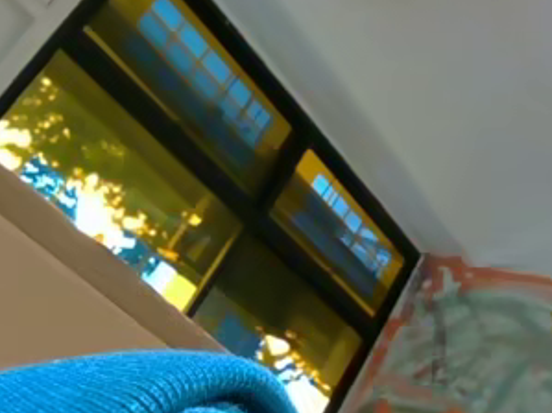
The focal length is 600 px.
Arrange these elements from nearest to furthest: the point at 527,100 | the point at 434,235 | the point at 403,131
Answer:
the point at 527,100 < the point at 403,131 < the point at 434,235

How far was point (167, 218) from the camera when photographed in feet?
10.286

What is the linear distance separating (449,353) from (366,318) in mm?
611

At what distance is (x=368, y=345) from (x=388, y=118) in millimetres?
1503

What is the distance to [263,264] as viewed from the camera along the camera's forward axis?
3415 mm

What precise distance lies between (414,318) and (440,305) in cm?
18.1

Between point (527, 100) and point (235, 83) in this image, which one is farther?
point (235, 83)

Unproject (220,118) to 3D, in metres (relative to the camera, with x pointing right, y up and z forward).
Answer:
(-0.299, 0.463, 3.232)

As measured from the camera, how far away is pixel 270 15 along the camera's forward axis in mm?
2962

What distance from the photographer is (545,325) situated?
3023mm

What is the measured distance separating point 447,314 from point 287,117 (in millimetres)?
1476

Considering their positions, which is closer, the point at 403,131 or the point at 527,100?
the point at 527,100

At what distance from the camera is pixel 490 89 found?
8.587ft

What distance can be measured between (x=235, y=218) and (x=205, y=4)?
1.125 metres

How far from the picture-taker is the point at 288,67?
318.4 centimetres

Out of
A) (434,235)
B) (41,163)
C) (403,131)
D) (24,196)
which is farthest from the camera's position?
(434,235)

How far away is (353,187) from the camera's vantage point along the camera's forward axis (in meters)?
3.614

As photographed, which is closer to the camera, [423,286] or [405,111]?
[405,111]

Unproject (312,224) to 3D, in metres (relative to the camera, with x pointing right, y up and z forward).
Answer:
(0.214, -0.108, 3.558)

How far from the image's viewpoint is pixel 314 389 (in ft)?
11.902

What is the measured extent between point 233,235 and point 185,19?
1.158 meters

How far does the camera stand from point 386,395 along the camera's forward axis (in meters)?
3.420

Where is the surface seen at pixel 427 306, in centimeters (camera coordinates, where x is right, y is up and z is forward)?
(91.7, -61.5, 364.4)
